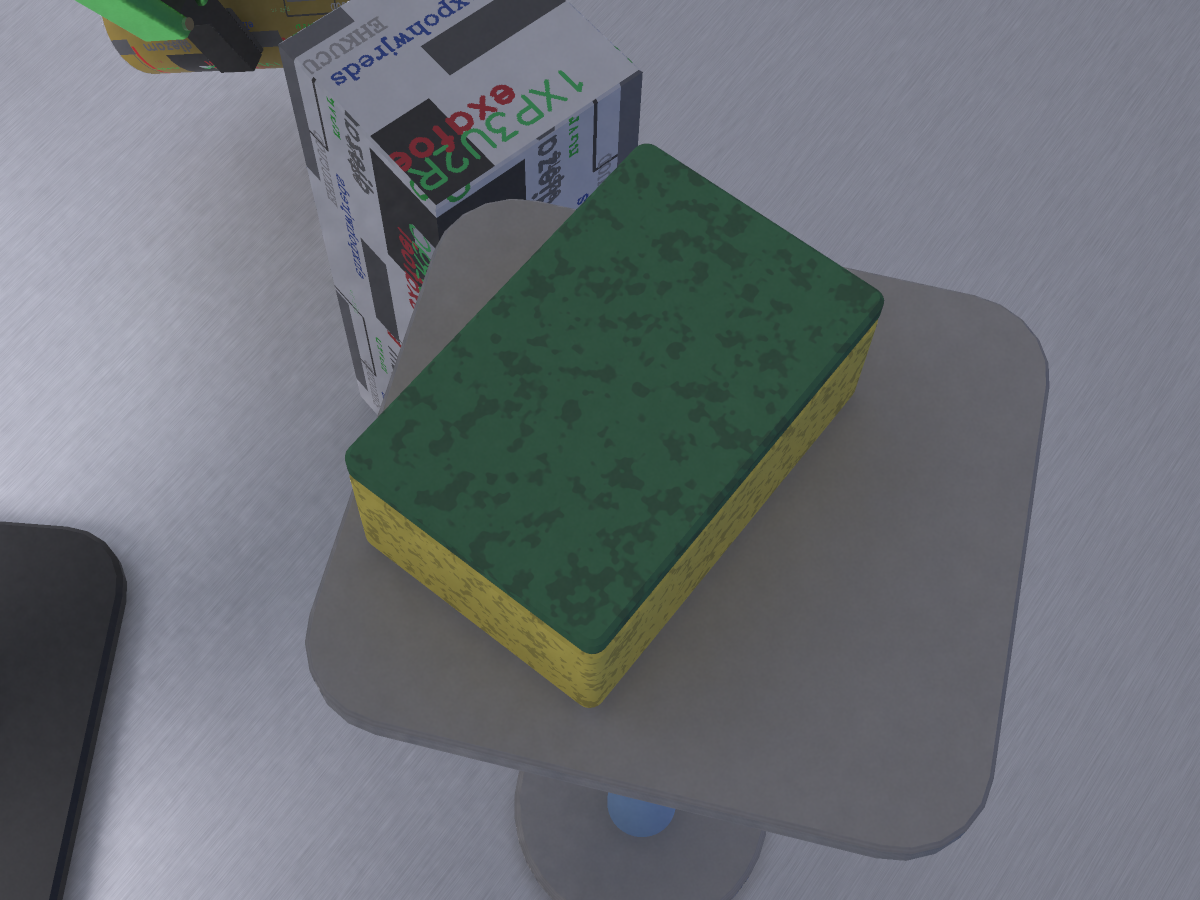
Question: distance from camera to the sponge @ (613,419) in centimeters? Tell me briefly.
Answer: Roughly 30.6 cm.

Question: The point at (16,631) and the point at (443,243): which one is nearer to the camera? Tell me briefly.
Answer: The point at (443,243) is nearer the lens.

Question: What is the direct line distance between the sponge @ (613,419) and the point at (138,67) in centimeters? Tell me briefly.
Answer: Around 41.5 cm, point to point.

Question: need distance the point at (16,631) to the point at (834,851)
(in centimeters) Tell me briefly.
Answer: Looks like 29.8 cm.

